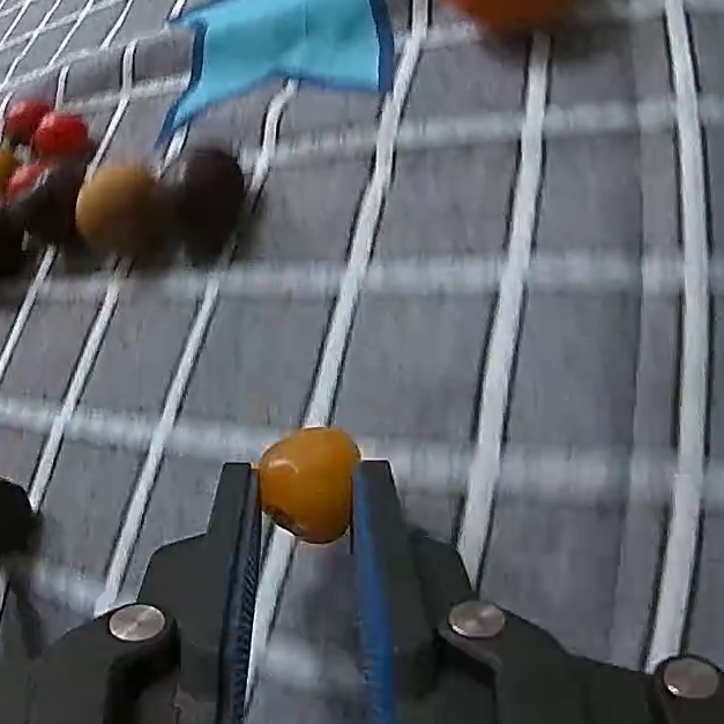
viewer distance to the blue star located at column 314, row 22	22.0 centimeters
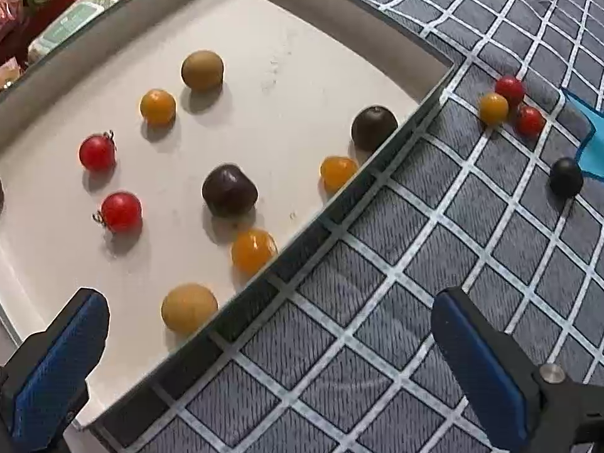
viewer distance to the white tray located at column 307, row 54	25.6 centimeters
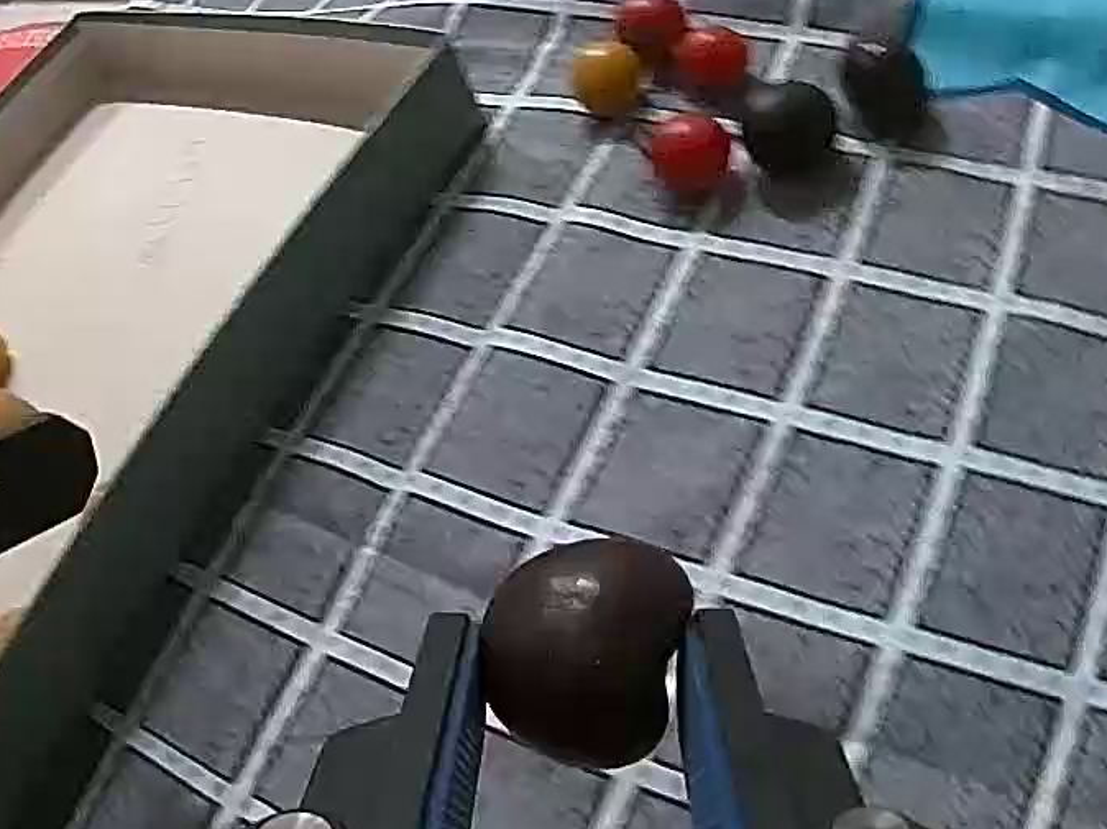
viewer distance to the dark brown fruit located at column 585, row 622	11.4 centimeters
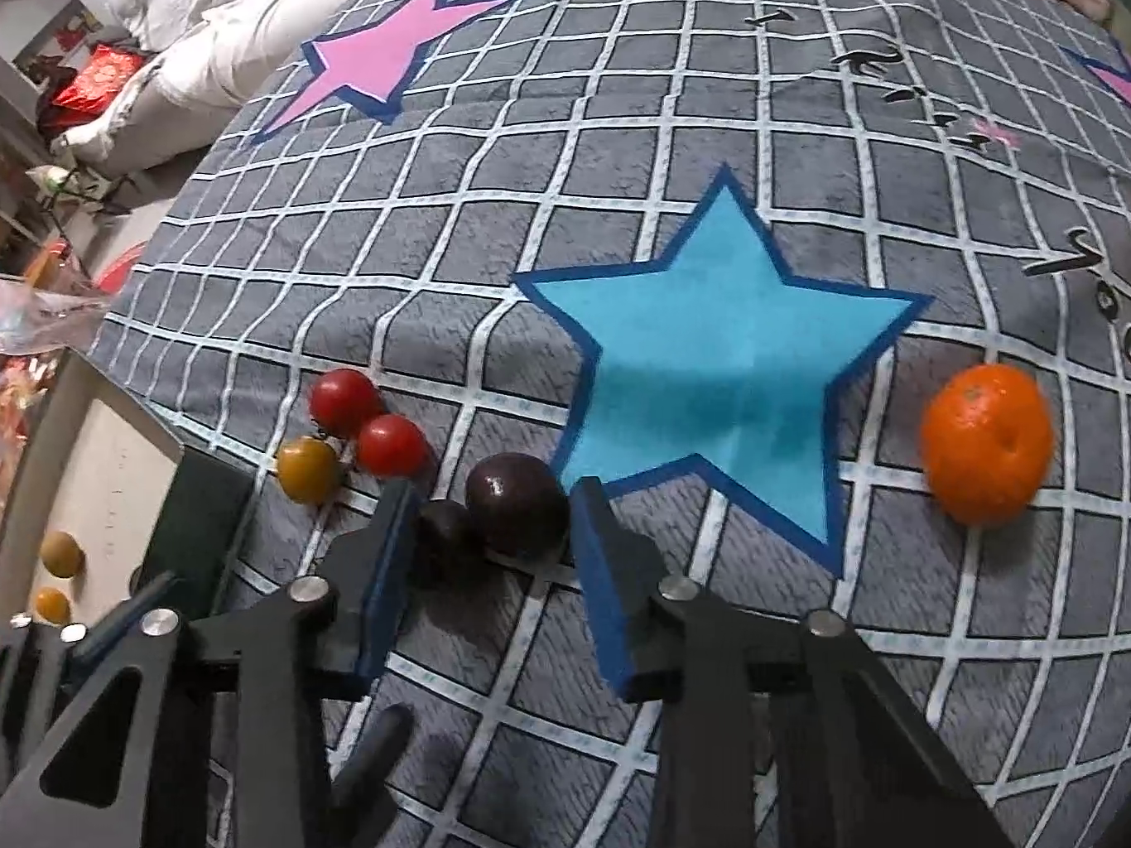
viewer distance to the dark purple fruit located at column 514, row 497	11.7 centimeters
